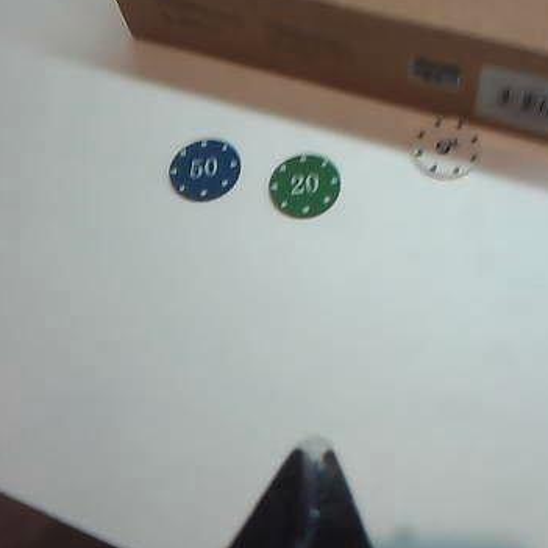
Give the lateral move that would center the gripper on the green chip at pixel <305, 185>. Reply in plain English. Probably 0.036 m to the left.
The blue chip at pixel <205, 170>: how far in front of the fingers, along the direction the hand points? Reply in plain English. 0.266 m ahead.
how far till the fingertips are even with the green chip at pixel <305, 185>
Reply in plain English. 0.258 m ahead.
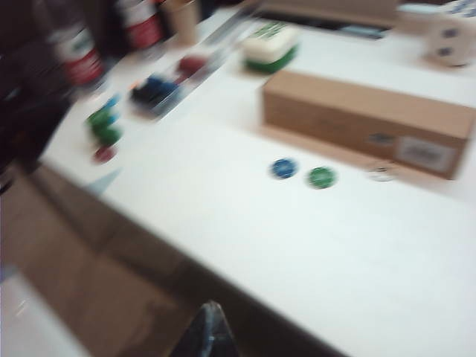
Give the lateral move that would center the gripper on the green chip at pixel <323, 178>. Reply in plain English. Probably 0.114 m to the right.
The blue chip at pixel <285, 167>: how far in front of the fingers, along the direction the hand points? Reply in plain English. 0.366 m ahead.
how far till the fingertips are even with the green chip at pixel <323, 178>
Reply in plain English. 0.338 m ahead.
